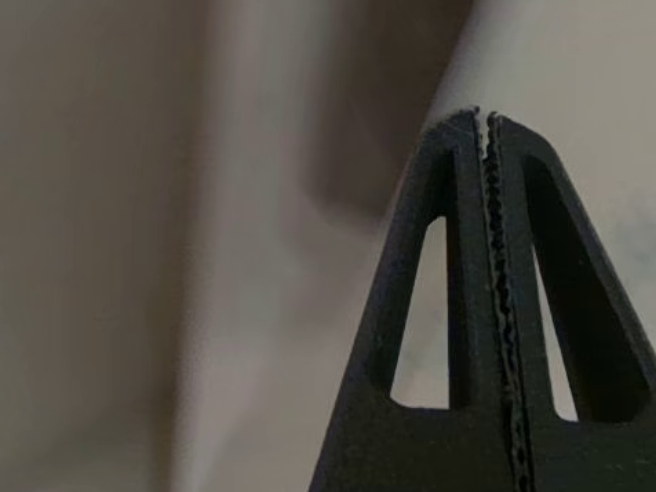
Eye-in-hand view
the spot at pixel x=33, y=21 or the spot at pixel x=121, y=376 farther away - the spot at pixel x=121, y=376
depth of the spot at pixel x=54, y=412 - 102.9 cm
the spot at pixel x=302, y=193 distance from lens - 24.4 cm
distance camera to the spot at pixel x=257, y=400 - 31.1 cm
the spot at pixel x=188, y=11 or the spot at pixel x=248, y=345 nearer camera - the spot at pixel x=248, y=345
